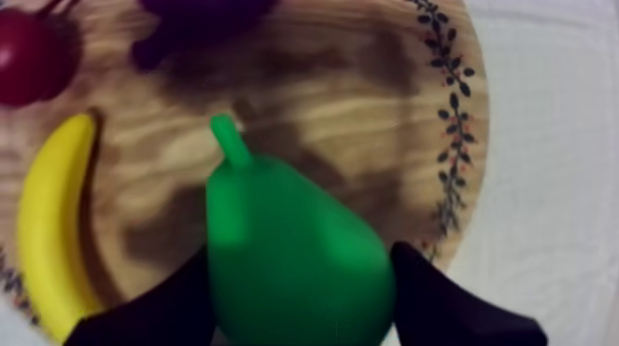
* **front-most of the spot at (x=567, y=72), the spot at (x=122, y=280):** the spot at (x=122, y=280)
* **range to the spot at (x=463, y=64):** 170 mm
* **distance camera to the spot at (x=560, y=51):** 196 mm
